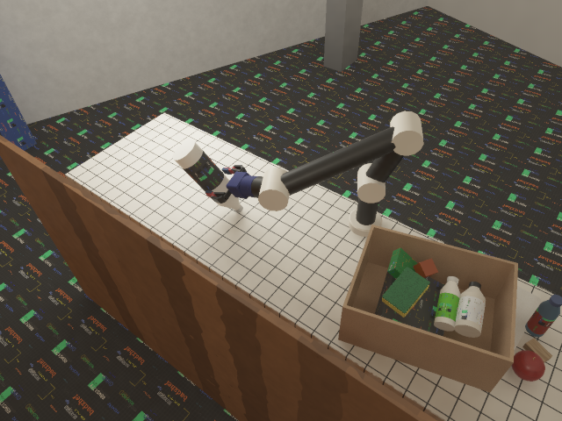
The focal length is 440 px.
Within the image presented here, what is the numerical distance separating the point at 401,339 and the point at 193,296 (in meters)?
0.544

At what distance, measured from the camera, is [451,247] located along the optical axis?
1.228 metres

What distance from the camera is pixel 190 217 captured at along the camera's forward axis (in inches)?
62.05

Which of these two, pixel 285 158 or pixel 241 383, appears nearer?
pixel 241 383

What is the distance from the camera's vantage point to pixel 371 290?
52.51 inches

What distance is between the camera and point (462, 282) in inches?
51.47

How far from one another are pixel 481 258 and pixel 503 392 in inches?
13.53

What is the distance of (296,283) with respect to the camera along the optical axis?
1.363 meters

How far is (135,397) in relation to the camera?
1.800 meters

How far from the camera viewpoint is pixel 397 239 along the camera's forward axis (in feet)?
4.229

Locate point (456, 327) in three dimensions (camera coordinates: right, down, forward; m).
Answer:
(0.446, 0.298, 1.120)

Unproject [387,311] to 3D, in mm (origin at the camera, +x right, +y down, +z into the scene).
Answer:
(280, 267, 1158)

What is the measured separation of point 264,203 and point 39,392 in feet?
4.456

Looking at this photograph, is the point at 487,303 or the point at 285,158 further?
the point at 285,158

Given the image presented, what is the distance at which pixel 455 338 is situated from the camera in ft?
3.991

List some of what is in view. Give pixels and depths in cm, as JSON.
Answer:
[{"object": "sponge", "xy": [405, 291], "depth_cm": 114.1}, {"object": "bottle", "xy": [448, 305], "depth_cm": 115.3}]

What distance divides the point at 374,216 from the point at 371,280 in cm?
22.2
